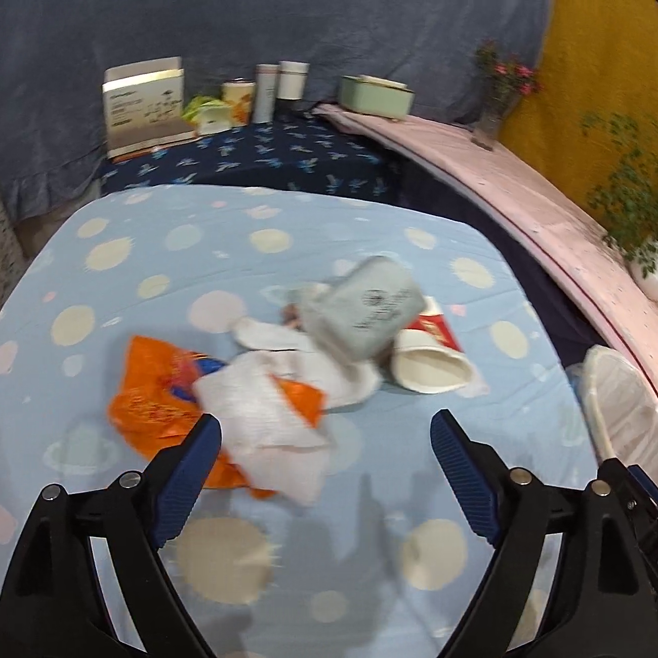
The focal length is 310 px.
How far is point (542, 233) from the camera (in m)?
0.43
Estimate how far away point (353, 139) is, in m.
0.76
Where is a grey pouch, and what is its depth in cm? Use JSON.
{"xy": [360, 314], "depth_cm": 20.7}
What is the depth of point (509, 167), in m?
0.77
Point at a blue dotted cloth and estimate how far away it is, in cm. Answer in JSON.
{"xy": [377, 570], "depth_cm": 15.2}
